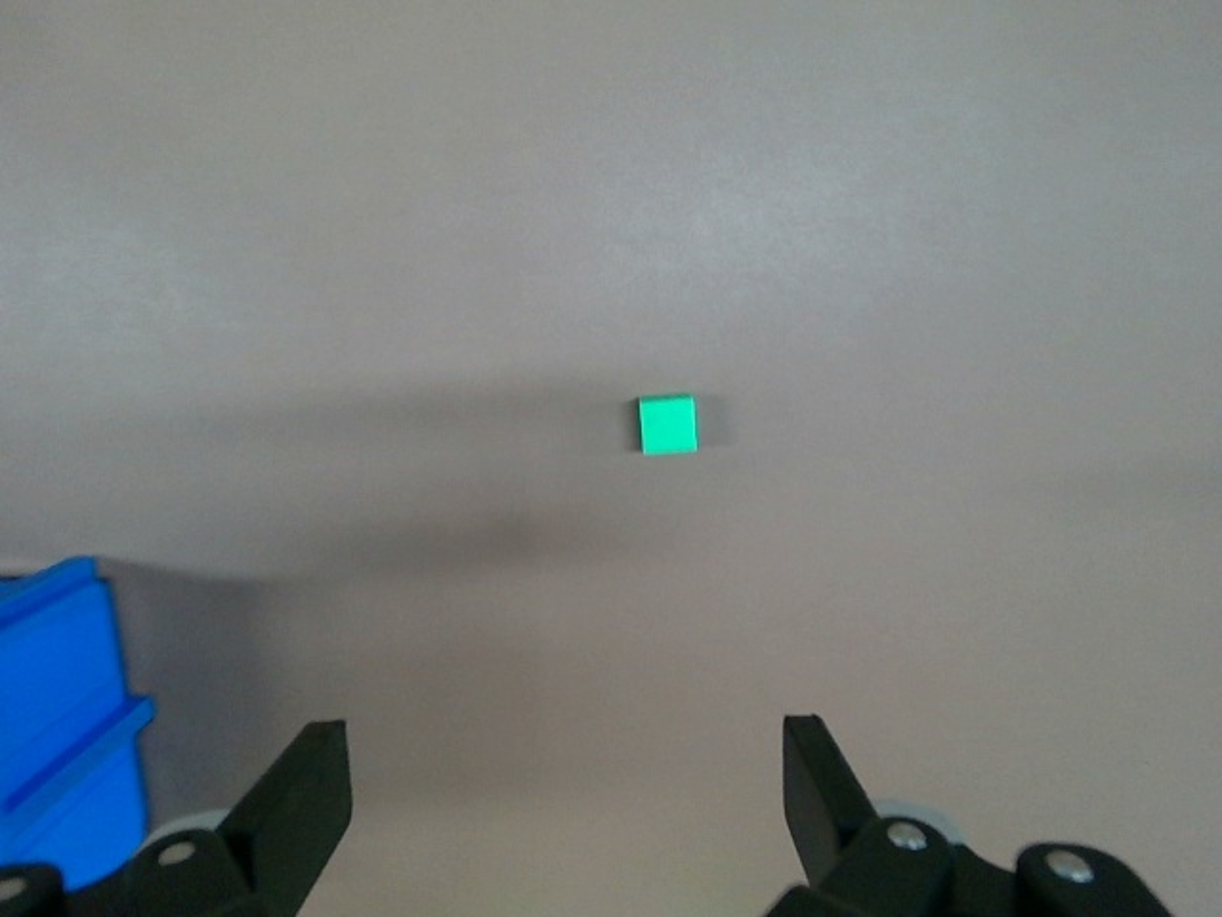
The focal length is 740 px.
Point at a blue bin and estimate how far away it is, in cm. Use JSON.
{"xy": [73, 812], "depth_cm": 50.8}
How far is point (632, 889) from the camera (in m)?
0.599
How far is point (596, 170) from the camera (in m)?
0.476
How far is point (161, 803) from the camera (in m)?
0.596
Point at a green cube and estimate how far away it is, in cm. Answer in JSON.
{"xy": [669, 415], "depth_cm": 48.7}
